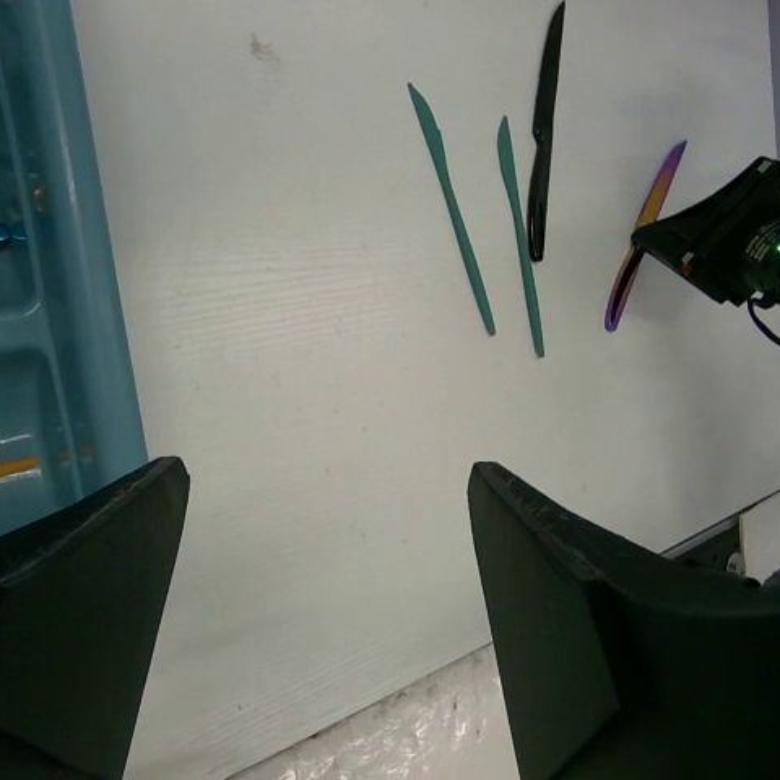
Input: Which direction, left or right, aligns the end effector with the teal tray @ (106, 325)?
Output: Left.
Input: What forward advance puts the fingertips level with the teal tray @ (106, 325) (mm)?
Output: Approximately 104mm.
